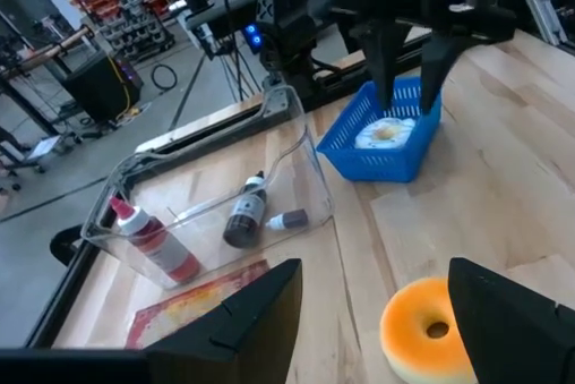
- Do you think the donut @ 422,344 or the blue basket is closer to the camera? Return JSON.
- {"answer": "donut"}
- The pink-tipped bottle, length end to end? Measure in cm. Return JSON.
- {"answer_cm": 11.8}
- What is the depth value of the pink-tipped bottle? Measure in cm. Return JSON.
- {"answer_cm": 37.2}
